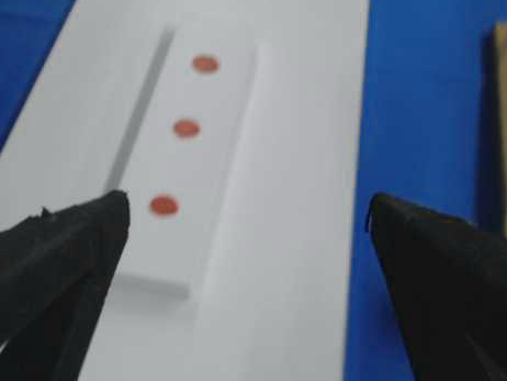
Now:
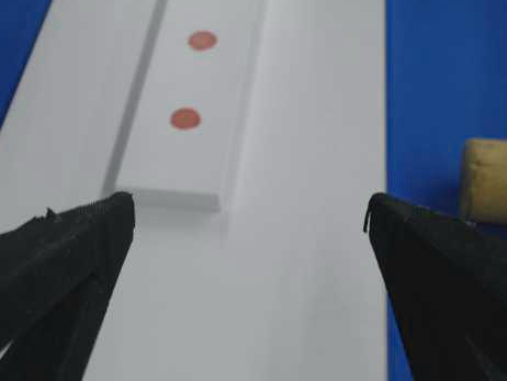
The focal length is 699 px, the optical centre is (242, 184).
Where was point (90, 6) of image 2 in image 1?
[81, 78]
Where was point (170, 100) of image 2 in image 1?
[150, 185]
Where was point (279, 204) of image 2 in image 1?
[246, 298]
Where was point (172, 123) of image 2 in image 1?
[151, 209]
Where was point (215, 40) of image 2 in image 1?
[199, 129]
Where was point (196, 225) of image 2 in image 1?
[165, 312]
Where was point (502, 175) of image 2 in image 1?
hidden
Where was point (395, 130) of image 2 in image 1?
[361, 234]
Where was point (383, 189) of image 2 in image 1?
[345, 293]
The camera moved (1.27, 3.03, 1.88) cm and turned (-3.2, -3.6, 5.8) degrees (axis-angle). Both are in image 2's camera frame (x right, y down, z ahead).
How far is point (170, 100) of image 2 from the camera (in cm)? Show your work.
Same point in image 1: (150, 185)
Lens distortion: small
Corrected for the turn = (150, 185) rotated by (3.2, 3.6, -5.8) degrees = (193, 153)
Parallax in y = 153 - 100 = 53 px
Pixels from centre = 153 - 184 = -31 px
Depth = (focal length * move down - pixels from centre * move ahead) / parallax = (699 * 3.03 - (-31) * 1.88) / 53 = (2117.97 - (-58.28)) / 53 = 2176.25 / 53 = 41.1 cm
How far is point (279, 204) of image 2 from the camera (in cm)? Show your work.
Same point in image 1: (246, 298)
Lens distortion: small
Corrected for the turn = (246, 298) rotated by (3.2, 3.6, -5.8) degrees = (299, 255)
Parallax in y = 255 - 204 = 51 px
Pixels from centre = 255 - 184 = 71 px
Depth = (focal length * move down - pixels from centre * move ahead) / parallax = (699 * 3.03 - 71 * 1.88) / 51 = (2117.97 - 133.48) / 51 = 1984.49 / 51 = 38.9 cm
